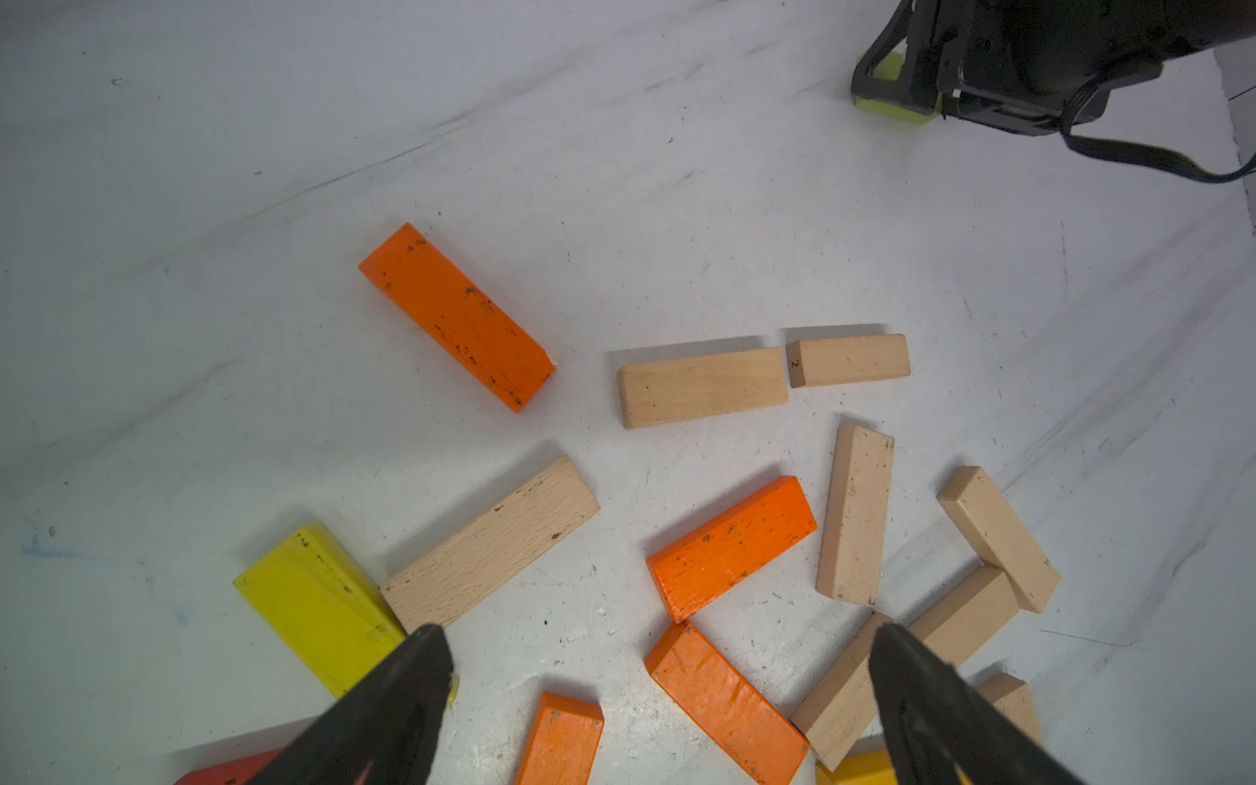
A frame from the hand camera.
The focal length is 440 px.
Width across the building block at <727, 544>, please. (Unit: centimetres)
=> 3.2
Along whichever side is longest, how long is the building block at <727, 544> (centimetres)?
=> 9.0
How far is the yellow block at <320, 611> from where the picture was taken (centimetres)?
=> 17.0
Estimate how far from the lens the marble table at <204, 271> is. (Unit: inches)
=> 7.2
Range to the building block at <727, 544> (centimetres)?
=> 21.9
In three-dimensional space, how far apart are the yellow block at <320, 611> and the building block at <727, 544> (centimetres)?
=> 17.4
